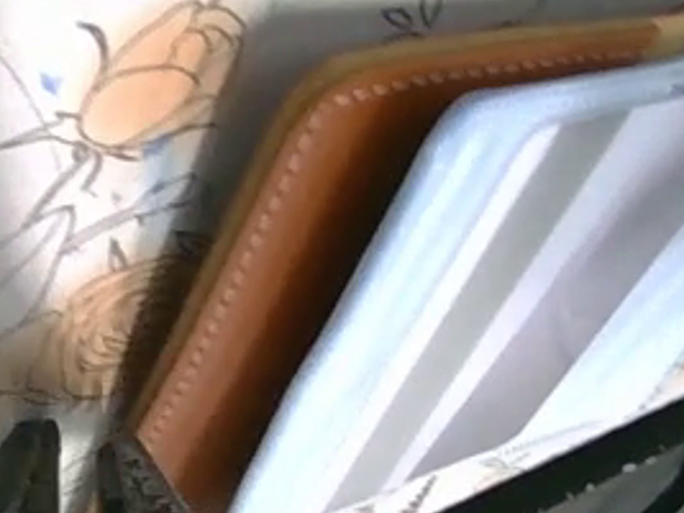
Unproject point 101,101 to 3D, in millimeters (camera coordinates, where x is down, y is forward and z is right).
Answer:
(-15, 108, -24)

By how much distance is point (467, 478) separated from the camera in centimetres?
26.6

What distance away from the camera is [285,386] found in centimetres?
15.6

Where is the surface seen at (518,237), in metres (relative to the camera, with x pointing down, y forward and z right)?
(-0.002, 0.155, 0.022)

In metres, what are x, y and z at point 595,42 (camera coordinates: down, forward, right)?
(-0.026, 0.145, 0.029)

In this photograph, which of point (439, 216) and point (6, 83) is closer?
point (6, 83)

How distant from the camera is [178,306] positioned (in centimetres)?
14.2

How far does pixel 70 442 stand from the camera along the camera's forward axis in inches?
5.86

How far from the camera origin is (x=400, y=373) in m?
0.17

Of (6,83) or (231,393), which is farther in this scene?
(231,393)

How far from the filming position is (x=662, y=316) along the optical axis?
0.23 m

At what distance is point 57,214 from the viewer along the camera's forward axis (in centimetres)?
11.5

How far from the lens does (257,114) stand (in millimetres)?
124

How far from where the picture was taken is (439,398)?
185 millimetres

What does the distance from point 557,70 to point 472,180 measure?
0.02 m

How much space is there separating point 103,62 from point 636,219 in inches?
3.95

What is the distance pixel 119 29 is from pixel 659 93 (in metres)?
0.08

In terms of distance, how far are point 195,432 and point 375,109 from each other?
0.05m

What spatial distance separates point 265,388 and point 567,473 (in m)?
0.19

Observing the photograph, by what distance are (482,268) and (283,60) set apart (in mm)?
48
